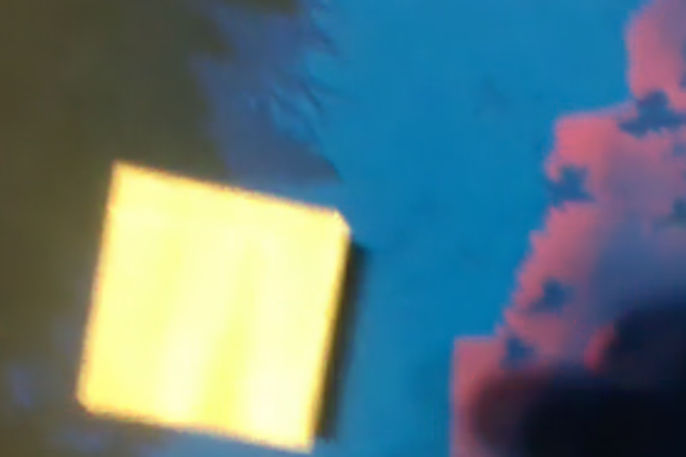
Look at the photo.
Set the gripper width for the block at (223, 258): how wide is it (centimeters)? Return JSON.
=> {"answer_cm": 6.1}
How far into the scene is the block at (223, 258), counting from the camera (centimeters)? Return JSON.
=> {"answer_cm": 29.0}
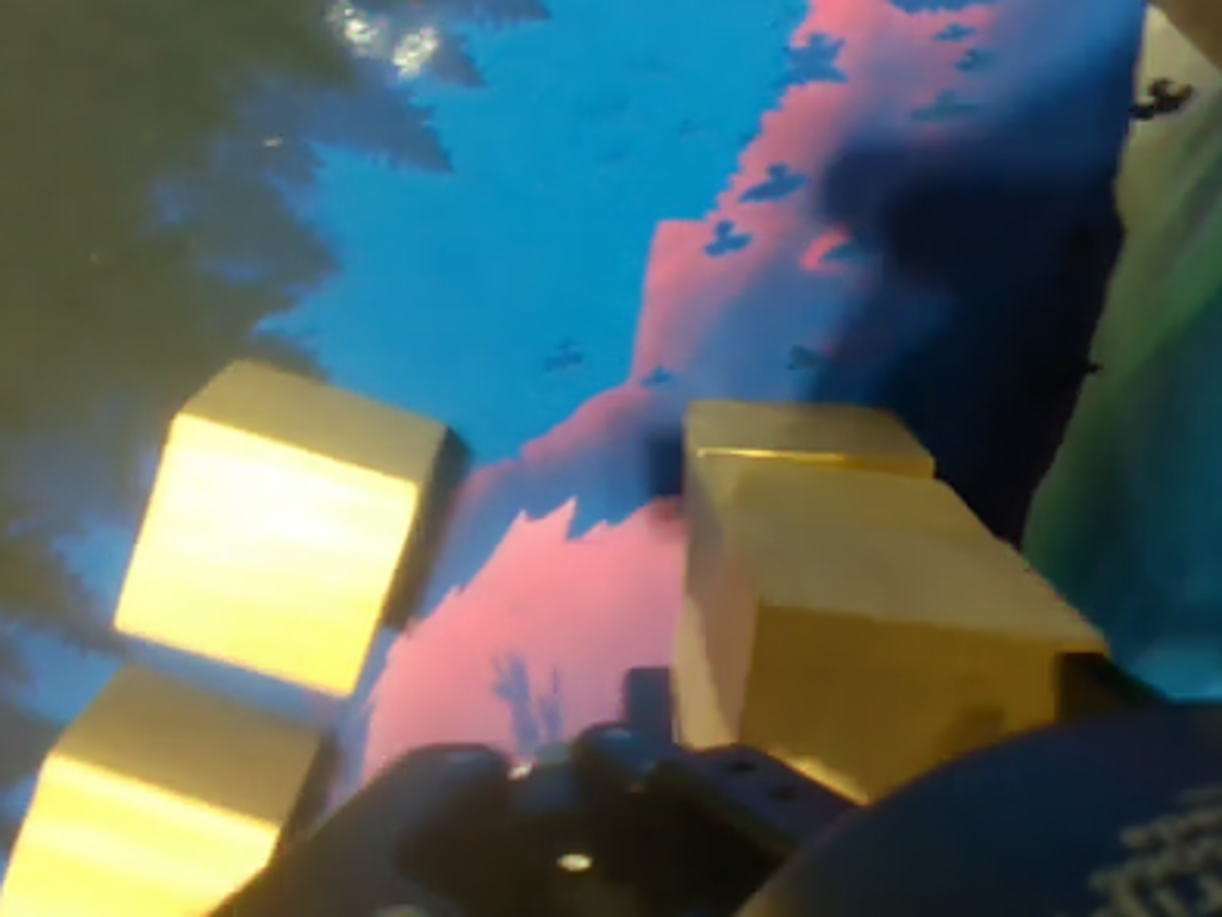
How far into the scene is the block at (300, 464), counting from the camera (centimeters)? Return JSON.
=> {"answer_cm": 33.9}
